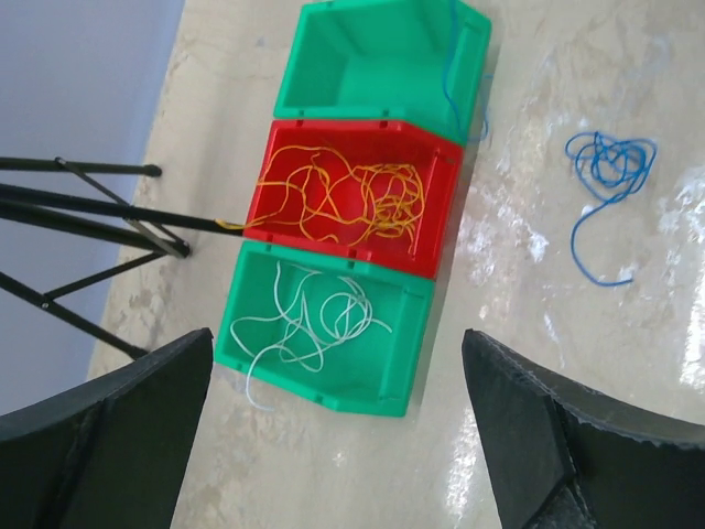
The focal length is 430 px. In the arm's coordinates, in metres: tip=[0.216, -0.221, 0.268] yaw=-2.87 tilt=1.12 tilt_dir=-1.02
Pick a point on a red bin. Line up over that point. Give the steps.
Red bin: pixel (370, 143)
Where the gripper would land: (490, 350)
Error right in the image ≈ -0.084 m
Error up in the image ≈ 0.184 m
Image right, in the arm's axes = (cos(yaw), sin(yaw)) = (cos(-2.87), sin(-2.87)) = (-0.963, -0.268)
Image up, in the arm's axes = (-sin(yaw), cos(yaw)) = (0.268, -0.963)
Move = error right × image right + error up × image up = -0.084 × (-0.963, -0.268) + 0.184 × (0.268, -0.963) = (0.130, -0.155) m
New position = tip + move = (0.216, -0.221) + (0.130, -0.155) = (0.346, -0.376) m
Distance to move = √(0.130² + (-0.155)²) = 0.202 m
Already lined up (within 0.02 m)? 0.202 ≥ 0.02, so no
